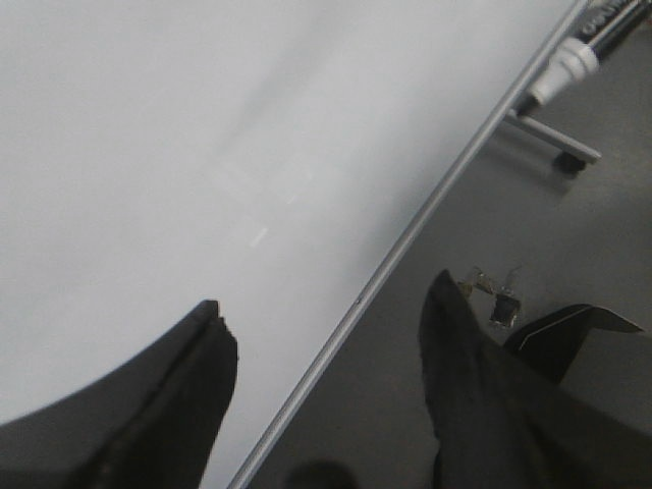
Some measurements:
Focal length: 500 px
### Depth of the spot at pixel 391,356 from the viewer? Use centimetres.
108 cm.

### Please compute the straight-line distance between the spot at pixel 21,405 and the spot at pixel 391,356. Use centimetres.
88 cm.

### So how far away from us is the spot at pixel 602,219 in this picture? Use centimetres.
114 cm.

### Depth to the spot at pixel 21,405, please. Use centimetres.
28 cm.

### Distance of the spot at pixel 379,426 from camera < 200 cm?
Yes.

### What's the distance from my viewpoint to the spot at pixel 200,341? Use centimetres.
10 cm.

